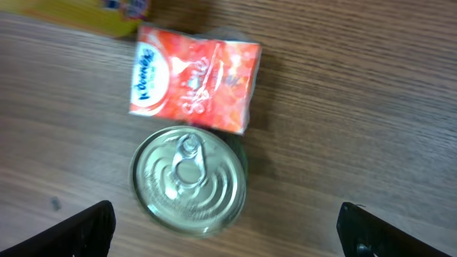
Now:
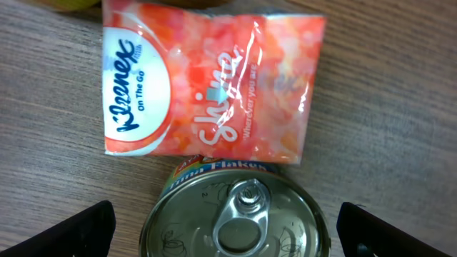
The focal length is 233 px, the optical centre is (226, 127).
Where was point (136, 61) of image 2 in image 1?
[152, 61]
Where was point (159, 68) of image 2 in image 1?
[164, 65]
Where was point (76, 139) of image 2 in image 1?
[123, 115]
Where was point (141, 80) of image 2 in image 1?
[153, 71]
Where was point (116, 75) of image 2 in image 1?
[140, 67]
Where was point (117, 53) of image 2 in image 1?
[141, 56]
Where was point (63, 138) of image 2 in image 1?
[116, 115]
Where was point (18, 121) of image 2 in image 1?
[91, 105]
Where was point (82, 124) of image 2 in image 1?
[127, 105]
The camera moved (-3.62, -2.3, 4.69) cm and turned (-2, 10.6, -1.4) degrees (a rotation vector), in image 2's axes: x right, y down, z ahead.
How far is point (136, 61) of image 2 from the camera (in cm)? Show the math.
Match in image 1: (152, 61)
Lens distortion: small
With the camera's turn undone = (152, 61) rotated by (2, -10.6, 1.4) degrees = (102, 44)
Parallax in x = 102 − 136 = -34 px
Pixels from centre = 102 − 226 = -124 px
Depth = (focal length × move right − pixels from centre × move ahead) ÷ parallax = (233 × (-3.62) − (-124) × 4.69) ÷ (-34) = (-843.46 − (-581.56)) ÷ (-34) = -261.9 ÷ (-34) = 7.7 cm
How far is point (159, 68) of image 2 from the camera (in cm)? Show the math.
Match in image 1: (164, 65)
Lens distortion: small
With the camera's turn undone = (164, 65) rotated by (2, -10.6, 1.4) degrees = (116, 49)
Parallax in x = 116 − 159 = -43 px
Pixels from centre = 116 − 226 = -110 px
Depth = (focal length × move right − pixels from centre × move ahead) ÷ parallax = (233 × (-3.62) − (-110) × 4.69) ÷ (-43) = (-843.46 − (-515.9)) ÷ (-43) = -327.56 ÷ (-43) = 7.6 cm
